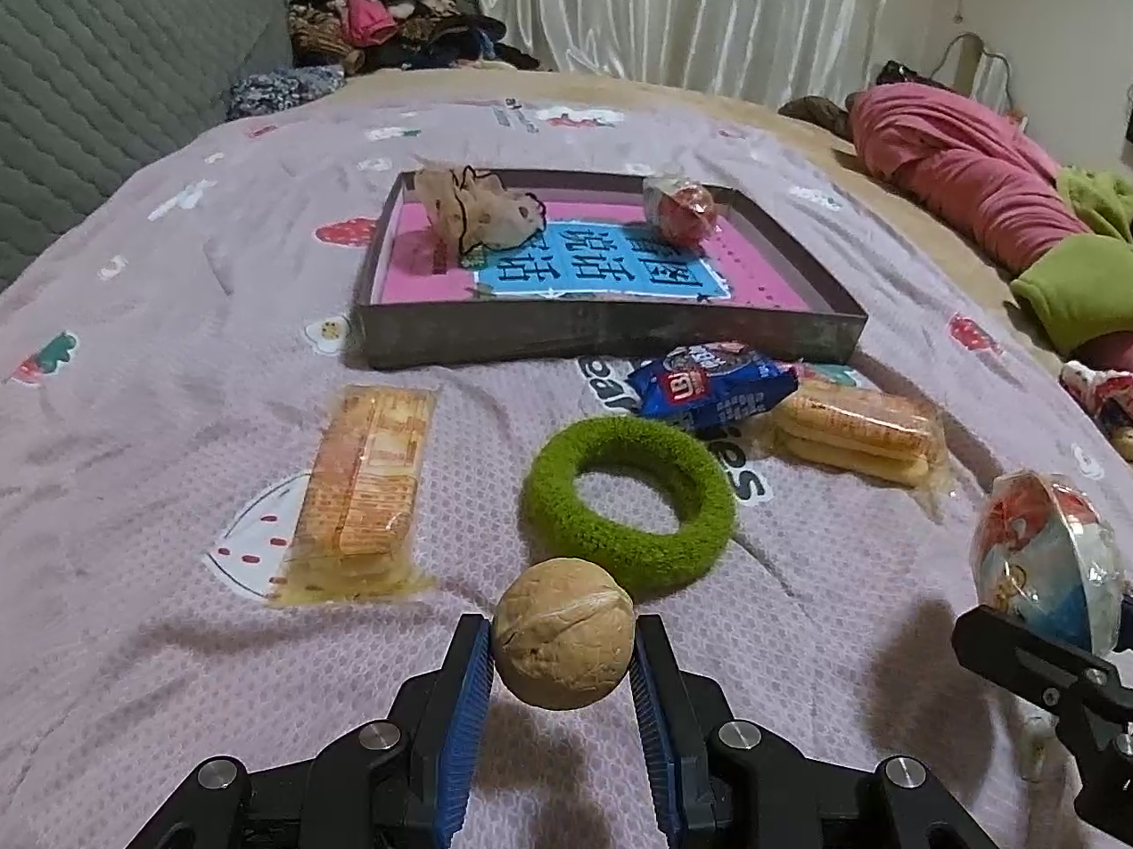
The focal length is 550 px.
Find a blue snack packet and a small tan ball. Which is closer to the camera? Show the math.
Blue snack packet: at (700, 387), depth ≈ 22.8 cm
Small tan ball: at (566, 619), depth ≈ 10.6 cm
Depths: 10.6 < 22.8
Closer to the camera: small tan ball
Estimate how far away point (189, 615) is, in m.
0.147
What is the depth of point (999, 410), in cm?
29.2
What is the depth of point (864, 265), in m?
0.434
